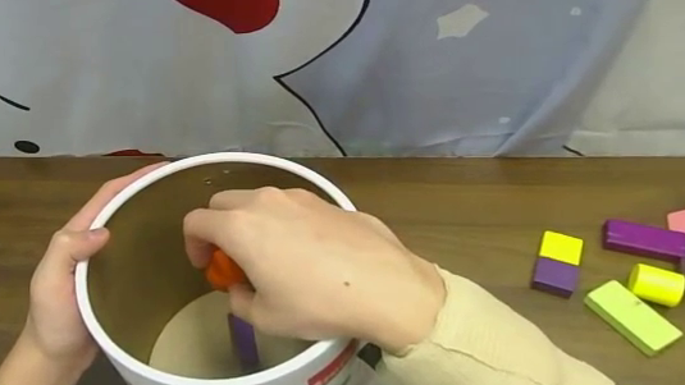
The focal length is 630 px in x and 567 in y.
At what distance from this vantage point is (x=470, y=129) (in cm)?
68.8

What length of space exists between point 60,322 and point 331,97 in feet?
1.189

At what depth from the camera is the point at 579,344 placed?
0.575 metres

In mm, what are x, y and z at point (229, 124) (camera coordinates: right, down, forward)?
(-118, -80, 663)

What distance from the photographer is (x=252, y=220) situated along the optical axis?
1.118 feet

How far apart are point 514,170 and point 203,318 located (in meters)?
0.369

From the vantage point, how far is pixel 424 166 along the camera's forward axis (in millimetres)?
715

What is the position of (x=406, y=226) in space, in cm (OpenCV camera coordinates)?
(5.8, 3.5, 65.0)

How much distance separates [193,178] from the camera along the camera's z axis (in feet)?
1.449

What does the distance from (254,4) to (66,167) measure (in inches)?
13.63

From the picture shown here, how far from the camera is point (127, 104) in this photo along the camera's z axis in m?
0.634

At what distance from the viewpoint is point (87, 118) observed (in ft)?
2.133

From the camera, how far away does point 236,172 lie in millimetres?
443

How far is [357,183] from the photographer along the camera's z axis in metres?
0.692

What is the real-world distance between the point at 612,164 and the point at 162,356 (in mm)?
500

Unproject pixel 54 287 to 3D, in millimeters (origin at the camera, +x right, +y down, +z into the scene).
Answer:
(-169, 65, 355)
